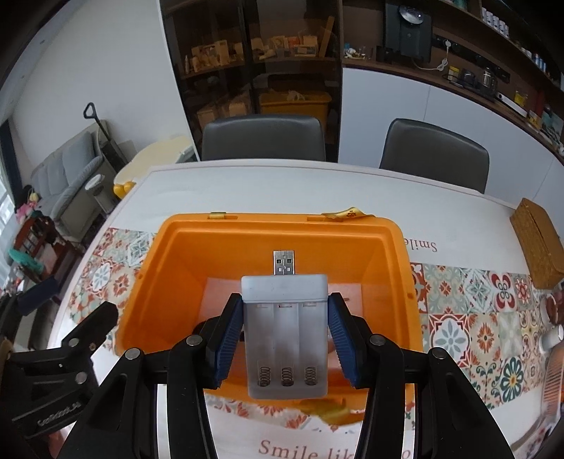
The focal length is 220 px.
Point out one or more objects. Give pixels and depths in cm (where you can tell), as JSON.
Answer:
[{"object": "open orange bin", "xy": [395, 254], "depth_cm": 20.6}, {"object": "woven box", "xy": [538, 244]}]

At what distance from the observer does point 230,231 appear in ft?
0.838

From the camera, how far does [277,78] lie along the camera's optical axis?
3.686ft

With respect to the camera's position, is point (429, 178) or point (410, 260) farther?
point (429, 178)

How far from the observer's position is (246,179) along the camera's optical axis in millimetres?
541

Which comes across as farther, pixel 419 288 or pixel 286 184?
pixel 286 184

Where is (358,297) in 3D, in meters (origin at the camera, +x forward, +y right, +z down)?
(0.309, 0.110, 0.082)

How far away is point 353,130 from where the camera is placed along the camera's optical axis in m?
0.864

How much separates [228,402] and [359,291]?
0.841 ft

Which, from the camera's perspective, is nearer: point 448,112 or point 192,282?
point 192,282

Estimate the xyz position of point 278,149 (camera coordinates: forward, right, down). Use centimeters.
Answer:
(57.6, -2.1, -26.6)

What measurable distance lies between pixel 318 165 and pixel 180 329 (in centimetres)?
49.7

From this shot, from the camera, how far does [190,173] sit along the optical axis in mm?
593

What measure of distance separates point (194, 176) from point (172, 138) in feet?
4.063

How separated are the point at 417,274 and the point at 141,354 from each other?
0.405 metres

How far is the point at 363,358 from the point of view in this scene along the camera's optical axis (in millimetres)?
67

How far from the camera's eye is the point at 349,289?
0.318 meters

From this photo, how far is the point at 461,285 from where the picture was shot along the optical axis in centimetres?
31.1
